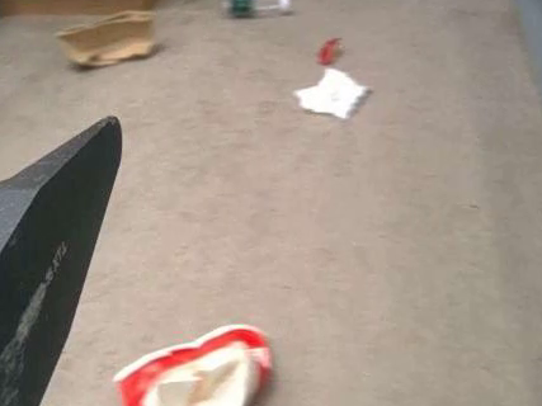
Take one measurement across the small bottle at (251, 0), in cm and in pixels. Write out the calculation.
Physical span ≈ 17.4 cm
Edge pixels: (220, 0), (290, 0)
Apparent span = 290 - 220 = 70 px
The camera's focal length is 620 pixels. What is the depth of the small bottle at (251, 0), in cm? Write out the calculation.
Depth = focal length · physical span / apparent span = 620 · 17.4 / 70 = 154.1 cm
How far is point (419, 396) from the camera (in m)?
0.657
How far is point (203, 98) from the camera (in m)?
1.188
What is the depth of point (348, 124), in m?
1.098
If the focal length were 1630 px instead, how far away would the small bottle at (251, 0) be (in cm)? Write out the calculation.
Depth = focal length · physical span / apparent span = 1630 · 17.4 / 70 = 405.2 cm
